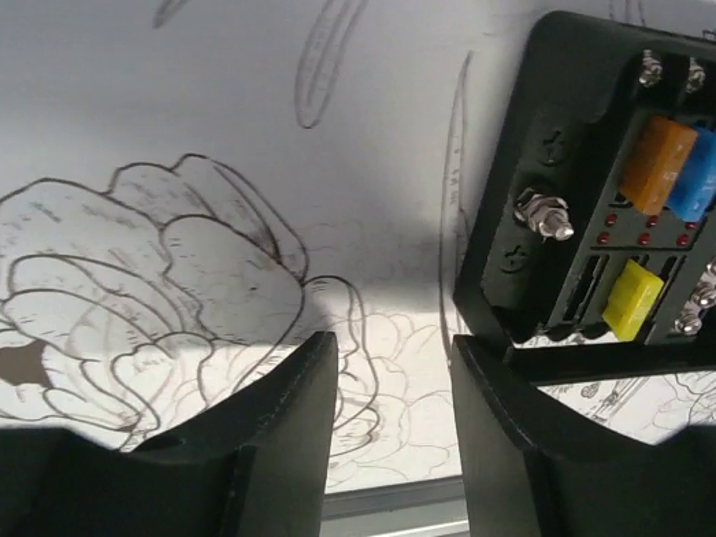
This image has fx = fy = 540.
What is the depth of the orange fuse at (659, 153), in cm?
10.5
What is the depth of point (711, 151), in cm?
11.2
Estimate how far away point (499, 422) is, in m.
0.084
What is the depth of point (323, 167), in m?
0.124
